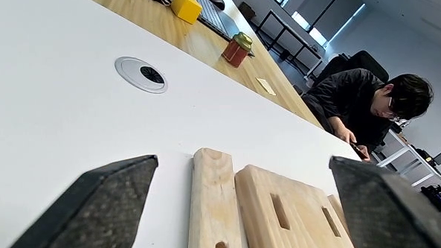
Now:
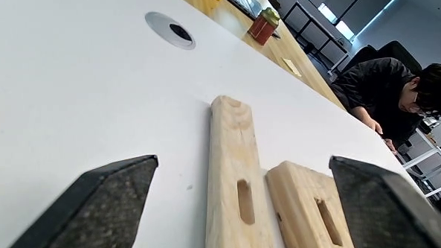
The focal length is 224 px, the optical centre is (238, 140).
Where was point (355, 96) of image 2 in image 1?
[330, 106]
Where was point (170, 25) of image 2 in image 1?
[141, 69]
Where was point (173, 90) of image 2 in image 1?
[145, 146]
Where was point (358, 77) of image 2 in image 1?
[332, 88]
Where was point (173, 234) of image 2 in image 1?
out of view
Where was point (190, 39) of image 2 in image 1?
[162, 80]
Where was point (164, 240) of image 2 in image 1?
out of view
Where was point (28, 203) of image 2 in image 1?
out of view
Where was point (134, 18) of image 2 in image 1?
[102, 68]
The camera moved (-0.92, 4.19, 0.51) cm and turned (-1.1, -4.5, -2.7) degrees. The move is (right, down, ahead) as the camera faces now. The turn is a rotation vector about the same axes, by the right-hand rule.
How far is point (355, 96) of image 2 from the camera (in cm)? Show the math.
Same point in image 1: (330, 106)
Lens distortion: small
Corrected for the turn = (330, 106) rotated by (1.1, 4.5, 2.7) degrees = (353, 105)
Disparity in y = 105 − 96 = 9 px, too small to triangulate
Depth ≈ 112.2 cm
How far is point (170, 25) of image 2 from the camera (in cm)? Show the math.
Same point in image 1: (141, 69)
Lens distortion: small
Corrected for the turn = (141, 69) rotated by (1.1, 4.5, 2.7) degrees = (164, 62)
Disparity in y = 62 − 25 = 37 px
Pixels from centre = 62 − 140 = -78 px
Depth = (focal length × move down − pixels from centre × move ahead) / disparity = (224 × 4.19 − (-78) × 0.51) / 37 = (938.56 − (-39.78)) / 37 = 978.34 / 37 = 26.4 cm
